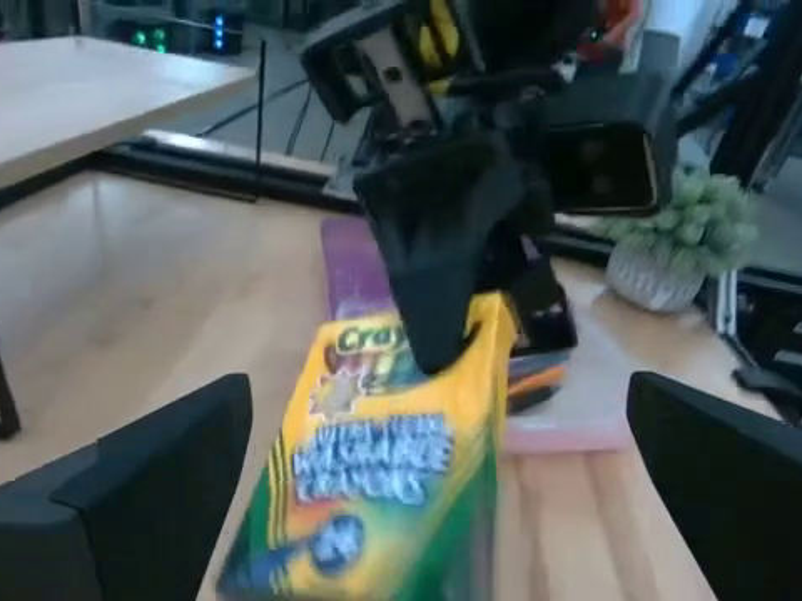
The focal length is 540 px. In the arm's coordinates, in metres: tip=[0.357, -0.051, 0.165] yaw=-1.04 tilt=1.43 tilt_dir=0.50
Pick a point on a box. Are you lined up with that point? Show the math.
Box: pixel (381, 459)
Spot straight below the gripper: (402, 545)
Offset right in the picture ≈ -0.005 m
Offset up in the picture ≈ 0.025 m
Picture right, in the arm's axes = (cos(yaw), sin(yaw)) = (cos(-1.04), sin(-1.04)) = (0.506, -0.862)
Picture up, in the arm's axes = (-sin(yaw), cos(yaw)) = (0.862, 0.506)
Move = offset right * picture right + offset up * picture up = -0.005 * (0.506, -0.862) + 0.025 * (0.862, 0.506) = (0.019, 0.017) m
Goal = tip + move = (0.357, -0.051) + (0.019, 0.017) = (0.376, -0.034) m
Distance to move = sqrt(0.019^2 + 0.017^2) = 0.025 m
Lined up (within 0.02 m)? 0.025 >= 0.02, so no
